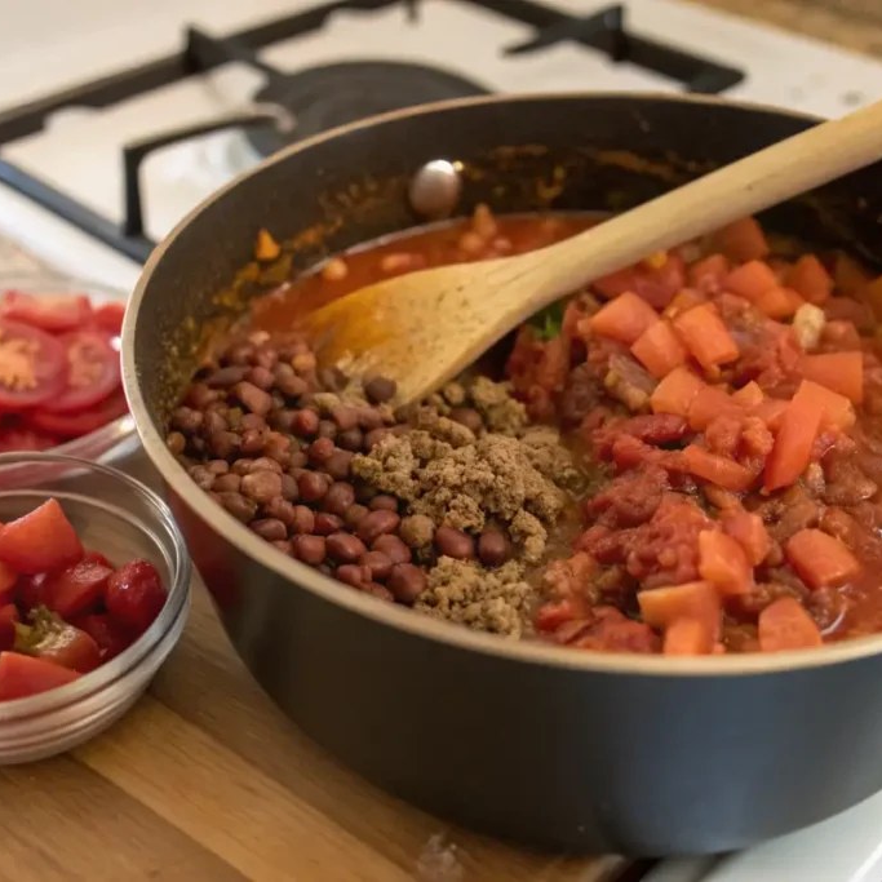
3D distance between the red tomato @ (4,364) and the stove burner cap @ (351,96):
8.2 inches
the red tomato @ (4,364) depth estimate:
24.1 inches
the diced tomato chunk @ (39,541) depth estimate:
21.2 inches
